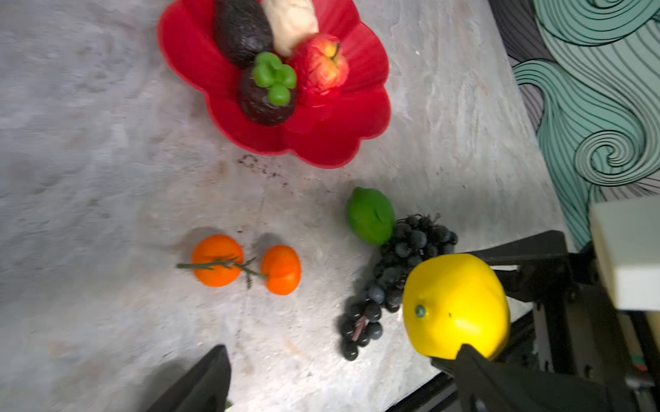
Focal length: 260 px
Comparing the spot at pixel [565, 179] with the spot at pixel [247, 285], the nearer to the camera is the spot at pixel [247, 285].
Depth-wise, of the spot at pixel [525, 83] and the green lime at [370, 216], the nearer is the green lime at [370, 216].
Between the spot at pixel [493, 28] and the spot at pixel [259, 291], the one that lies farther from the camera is the spot at pixel [493, 28].
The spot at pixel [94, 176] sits 23.2cm from the camera.
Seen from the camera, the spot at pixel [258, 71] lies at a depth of 24.7cm.
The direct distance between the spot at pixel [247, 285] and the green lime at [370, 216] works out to 14.2cm.
